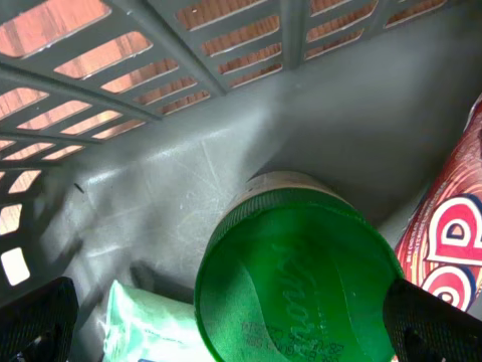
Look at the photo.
How far is the red TOP snack pack in front of your fingers, counting only the gripper's forward direction? Use inches.
=> 2.3 in.
In the wrist cam, what up/down offset separates the end effector's pointing axis from the green-lidded bottle? Use inches.
=> 0.2 in up.
How far do the fingertips need to slide left or right to match up with the green-lidded bottle? Use inches.
=> 0.9 in right.
How far is the red TOP snack pack displaced sideways from the gripper fingers? Use inches.
=> 4.5 in right.
